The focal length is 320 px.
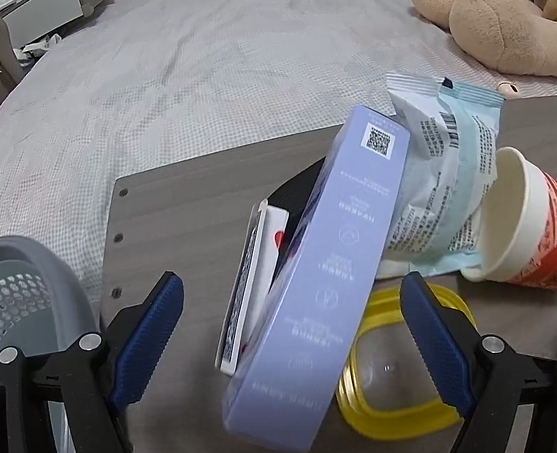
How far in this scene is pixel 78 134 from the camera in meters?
0.455

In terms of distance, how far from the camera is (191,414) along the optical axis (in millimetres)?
135

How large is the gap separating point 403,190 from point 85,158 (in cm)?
45.2

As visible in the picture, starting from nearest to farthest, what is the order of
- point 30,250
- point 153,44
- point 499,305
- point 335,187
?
point 335,187 < point 499,305 < point 30,250 < point 153,44

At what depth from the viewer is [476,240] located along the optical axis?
0.145m

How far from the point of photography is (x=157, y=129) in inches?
16.78

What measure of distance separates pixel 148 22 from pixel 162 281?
0.994 m

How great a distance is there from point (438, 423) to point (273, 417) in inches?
3.10

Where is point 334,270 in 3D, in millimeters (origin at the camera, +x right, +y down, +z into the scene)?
(20, 16, 113)

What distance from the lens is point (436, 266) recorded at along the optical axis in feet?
0.513

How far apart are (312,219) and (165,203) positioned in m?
0.133

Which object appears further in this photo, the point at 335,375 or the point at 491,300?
the point at 491,300

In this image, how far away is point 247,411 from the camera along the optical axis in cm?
9.2

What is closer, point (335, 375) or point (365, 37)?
point (335, 375)

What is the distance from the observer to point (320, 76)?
46.8cm

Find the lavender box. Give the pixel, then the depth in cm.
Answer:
(330,277), 11.2 cm

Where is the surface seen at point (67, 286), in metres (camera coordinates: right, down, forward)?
(-0.123, 0.037, 0.153)

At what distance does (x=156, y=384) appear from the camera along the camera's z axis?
0.145 metres
